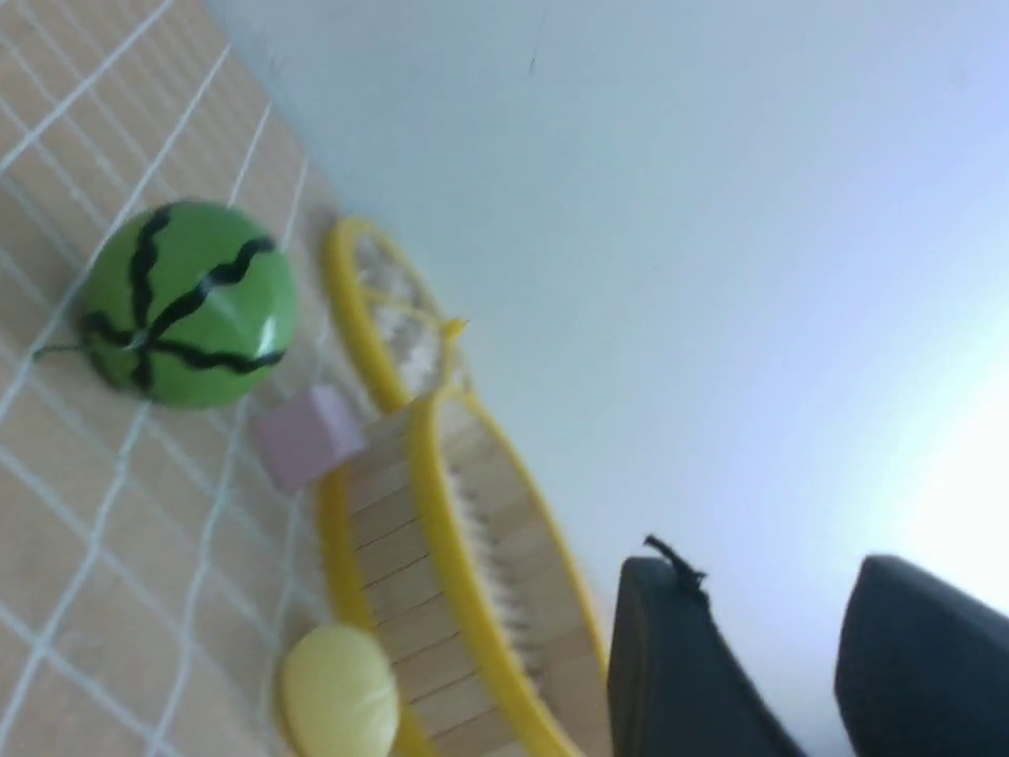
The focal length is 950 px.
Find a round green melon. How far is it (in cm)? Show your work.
Pixel: (190, 285)
Endpoints: (91, 269), (291, 338)
Span in pixels = √((291 - 91)² + (338 - 269)²) = 212 px
Actual span ≈ 7.3 cm
Distance = focal length × actual span / span in pixels = 950 × 7.3 / 212 = 32.7 cm
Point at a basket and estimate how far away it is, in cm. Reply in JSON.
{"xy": [448, 560], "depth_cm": 41.8}
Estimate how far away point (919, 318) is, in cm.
81.1
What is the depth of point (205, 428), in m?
0.401
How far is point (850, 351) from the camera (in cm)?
83.5
